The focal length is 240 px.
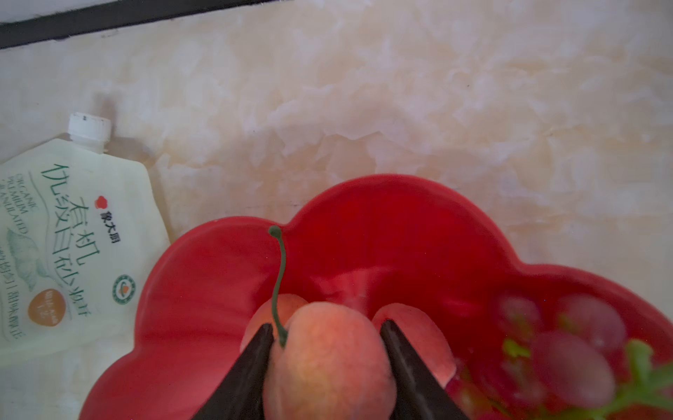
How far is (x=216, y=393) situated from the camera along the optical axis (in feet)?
0.204

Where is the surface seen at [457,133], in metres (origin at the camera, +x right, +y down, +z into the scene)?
(0.074, -0.036, 0.134)

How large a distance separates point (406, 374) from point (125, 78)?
235 mm

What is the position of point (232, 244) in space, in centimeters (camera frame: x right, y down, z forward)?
(-4.2, 1.8, 10.4)

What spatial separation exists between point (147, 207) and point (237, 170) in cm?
6.2

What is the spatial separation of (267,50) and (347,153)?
8.3cm

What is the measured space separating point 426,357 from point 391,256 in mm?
42

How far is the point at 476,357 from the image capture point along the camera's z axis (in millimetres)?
101

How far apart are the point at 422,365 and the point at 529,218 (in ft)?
0.347

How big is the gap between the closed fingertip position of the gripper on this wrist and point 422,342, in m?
0.043

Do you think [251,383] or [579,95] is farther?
[579,95]

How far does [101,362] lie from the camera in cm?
16.5

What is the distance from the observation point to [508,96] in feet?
0.430

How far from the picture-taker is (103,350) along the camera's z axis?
165mm

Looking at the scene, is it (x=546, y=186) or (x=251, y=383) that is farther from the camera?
(x=546, y=186)

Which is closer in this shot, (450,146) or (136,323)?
(136,323)

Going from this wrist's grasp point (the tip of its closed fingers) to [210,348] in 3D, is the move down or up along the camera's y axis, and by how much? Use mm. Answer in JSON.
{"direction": "down", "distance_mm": 25}

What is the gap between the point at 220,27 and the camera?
16.0cm

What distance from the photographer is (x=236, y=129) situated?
155mm

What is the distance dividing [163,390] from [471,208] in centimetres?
16.7

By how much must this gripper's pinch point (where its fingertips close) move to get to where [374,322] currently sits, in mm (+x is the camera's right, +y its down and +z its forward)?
(24, 6, 23)

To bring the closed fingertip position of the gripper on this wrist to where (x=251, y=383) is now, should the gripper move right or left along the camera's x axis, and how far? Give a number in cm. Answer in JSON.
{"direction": "left", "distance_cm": 2.0}

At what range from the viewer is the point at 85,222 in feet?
0.514

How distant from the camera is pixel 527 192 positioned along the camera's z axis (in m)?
0.128

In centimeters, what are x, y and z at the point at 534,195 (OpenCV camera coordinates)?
(11.1, -0.3, 12.7)

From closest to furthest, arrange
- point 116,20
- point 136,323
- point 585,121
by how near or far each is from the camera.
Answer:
point 136,323 < point 585,121 < point 116,20

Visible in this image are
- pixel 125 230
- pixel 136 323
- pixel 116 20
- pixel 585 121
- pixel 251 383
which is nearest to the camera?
pixel 251 383
